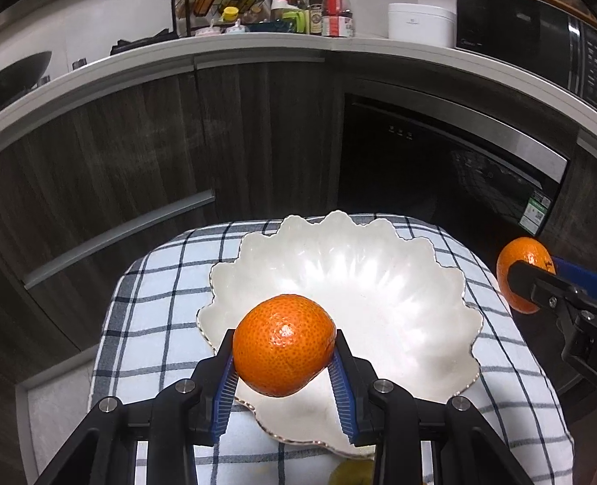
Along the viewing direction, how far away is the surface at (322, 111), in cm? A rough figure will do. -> Roughly 71 cm from the viewpoint.
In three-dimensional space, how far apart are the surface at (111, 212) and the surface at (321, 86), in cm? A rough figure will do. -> They're about 64 cm apart.
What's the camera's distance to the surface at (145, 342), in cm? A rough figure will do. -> 26 cm from the camera.
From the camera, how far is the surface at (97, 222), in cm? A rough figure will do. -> Maybe 49 cm.
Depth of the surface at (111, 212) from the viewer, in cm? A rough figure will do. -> About 50 cm.
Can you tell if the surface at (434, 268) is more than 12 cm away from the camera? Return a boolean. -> true
